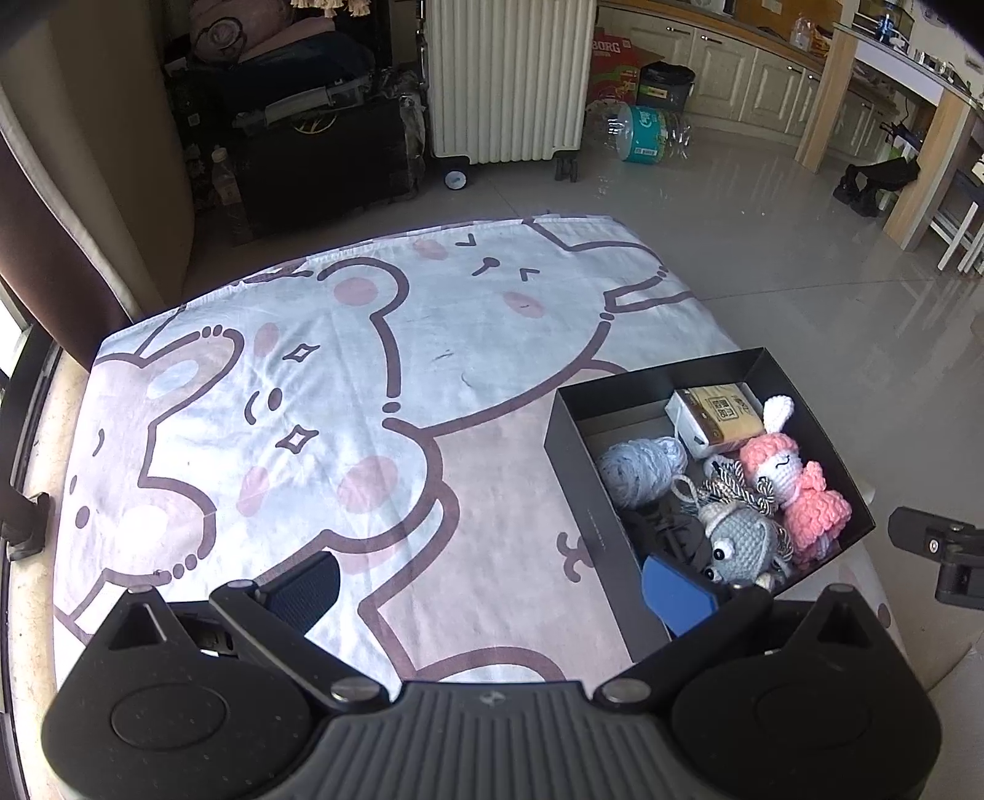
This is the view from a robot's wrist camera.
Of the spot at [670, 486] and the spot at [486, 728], the spot at [486, 728] is higher.
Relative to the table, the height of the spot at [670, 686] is 22.6 centimeters.
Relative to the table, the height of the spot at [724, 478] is 3.7 centimeters.
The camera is 29.6 centimeters above the table.
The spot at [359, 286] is 0.0 centimeters above the table.
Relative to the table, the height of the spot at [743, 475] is 2.8 centimeters.
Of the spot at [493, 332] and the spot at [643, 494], the spot at [643, 494] is higher.
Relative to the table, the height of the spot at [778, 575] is 5.1 centimeters.
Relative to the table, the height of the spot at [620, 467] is 4.4 centimeters.
